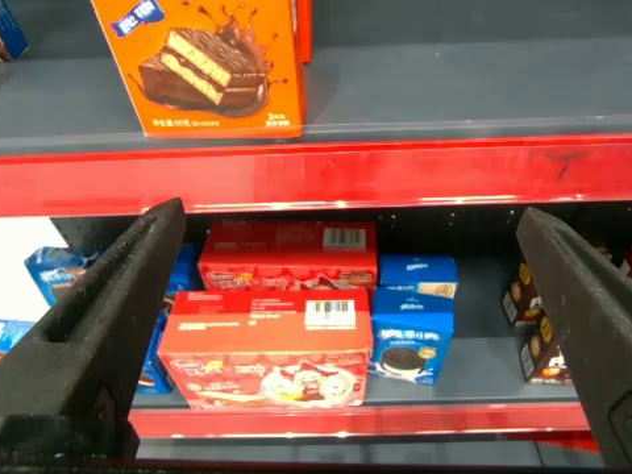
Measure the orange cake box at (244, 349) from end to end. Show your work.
Real span ≈ 22.3 cm
Opposite edges: (158, 350), (371, 348)
Apparent span = sqrt((371 - 158)^2 + (350 - 348)^2) = 213 px
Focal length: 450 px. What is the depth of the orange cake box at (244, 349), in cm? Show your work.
Depth = focal length * real span / apparent span = 450 * 22.3 / 213 = 47.1 cm
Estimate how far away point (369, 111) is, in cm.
28.4
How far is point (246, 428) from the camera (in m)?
0.59
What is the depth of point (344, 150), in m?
0.26
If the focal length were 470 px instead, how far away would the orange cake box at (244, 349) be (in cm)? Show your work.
Depth = focal length * real span / apparent span = 470 * 22.3 / 213 = 49.2 cm
